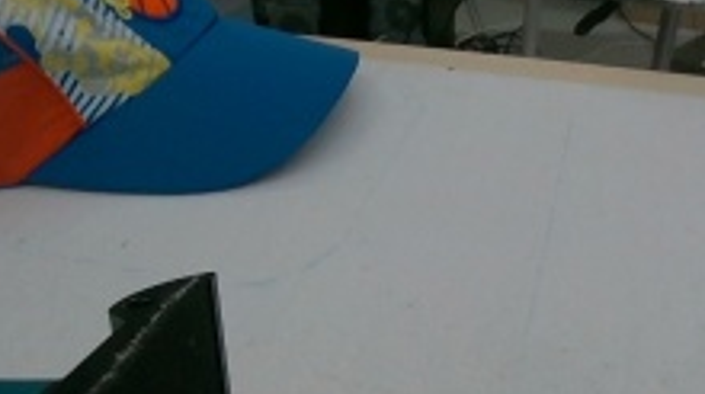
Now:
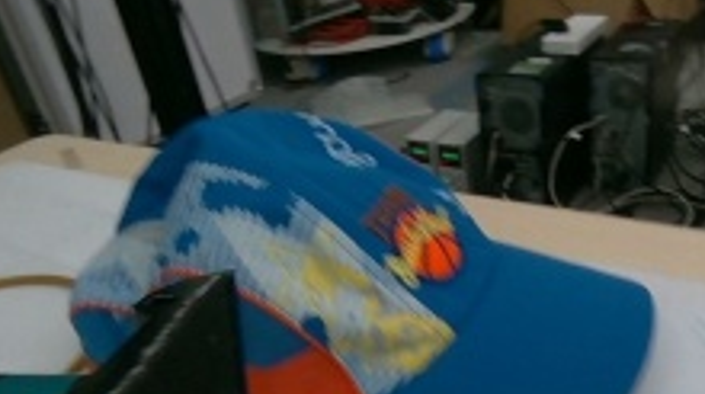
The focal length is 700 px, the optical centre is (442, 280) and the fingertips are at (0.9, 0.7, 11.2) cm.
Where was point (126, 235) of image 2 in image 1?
out of view
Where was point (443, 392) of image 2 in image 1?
[159, 112]
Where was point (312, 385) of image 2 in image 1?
[23, 103]
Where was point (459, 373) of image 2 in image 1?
[174, 99]
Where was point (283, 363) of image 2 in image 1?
out of view
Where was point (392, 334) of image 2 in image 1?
[106, 55]
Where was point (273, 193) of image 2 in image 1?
out of view
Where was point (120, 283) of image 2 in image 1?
out of view
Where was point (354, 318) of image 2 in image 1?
[64, 35]
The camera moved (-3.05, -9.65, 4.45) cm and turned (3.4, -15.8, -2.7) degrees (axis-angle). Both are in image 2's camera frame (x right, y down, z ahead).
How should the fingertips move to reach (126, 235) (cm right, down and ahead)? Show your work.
Same point in image 1: out of view, so can't triangulate
Estimated depth ≈ 31.1 cm
Right of the camera = (x − centre x) × depth ÷ focal length = (126 − 442) × 31.1 ÷ 700 = -14.0 cm
Down from the camera = (y − centre y) × depth ÷ focal length = (235 − 280) × 31.1 ÷ 700 = -2.0 cm
From the fingertips = (right, down, depth) − fingertips = (-14.0, -2.0, 31.1) − (0.9, 0.7, 11.2) = (-14.9, -2.7, 19.9) cm
Would closing now pinch that exact spot? no
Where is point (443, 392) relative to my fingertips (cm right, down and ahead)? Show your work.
Same point in image 1: (159, 112)
Lens distortion: small
Corrected for the turn = (159, 112) rotated by (-3.4, 15.8, 2.7) degrees = (374, 157)
Parallax in y = 157 − 392 = -235 px
Pixels from centre = 157 − 280 = -123 px
Depth = (focal length × move down − pixels from centre × move ahead) ÷ parallax = (700 × (-9.65) − (-123) × 4.45) ÷ (-235) = (-6755 − (-547.35)) ÷ (-235) = -6207.65 ÷ (-235) = 26.4 cm
Right of the camera = (x − centre x) × depth ÷ focal length = (443 − 442) × 26.4 ÷ 700 = 0.0 cm
Down from the camera = (y − centre y) × depth ÷ focal length = (392 − 280) × 26.4 ÷ 700 = 4.2 cm
From the fingertips = (right, down, depth) − fingertips = (0.0, 4.2, 26.4) − (0.9, 0.7, 11.2) = (-0.9, 3.5, 15.2) cm
Would closing now pinch that exact spot? no
